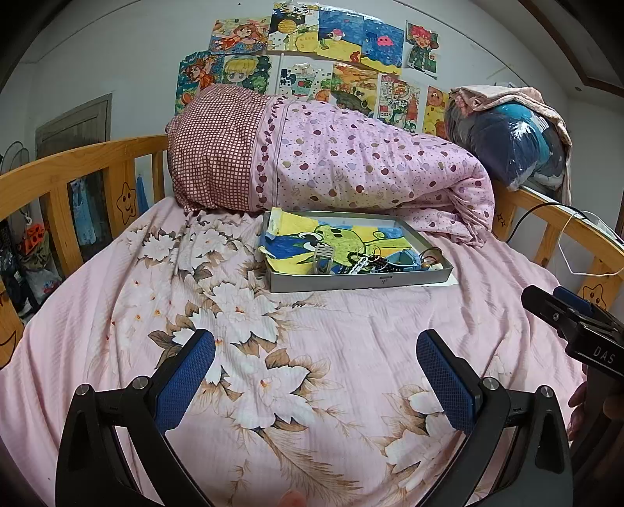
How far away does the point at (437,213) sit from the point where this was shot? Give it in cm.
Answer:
The point at (437,213) lies at roughly 61.0cm from the camera.
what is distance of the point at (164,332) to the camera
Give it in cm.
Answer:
The camera depth at the point at (164,332) is 23.4cm.
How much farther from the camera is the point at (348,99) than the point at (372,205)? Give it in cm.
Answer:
The extra depth of the point at (348,99) over the point at (372,205) is 47.5cm.
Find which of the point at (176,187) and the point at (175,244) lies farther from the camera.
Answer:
Between the point at (176,187) and the point at (175,244), the one lying at greater depth is the point at (176,187).
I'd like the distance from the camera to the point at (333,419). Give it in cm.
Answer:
The distance from the camera to the point at (333,419) comes out to 18.5cm.
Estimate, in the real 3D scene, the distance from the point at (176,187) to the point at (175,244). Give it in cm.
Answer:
The 3D distance between the point at (176,187) and the point at (175,244) comes to 25.9cm.
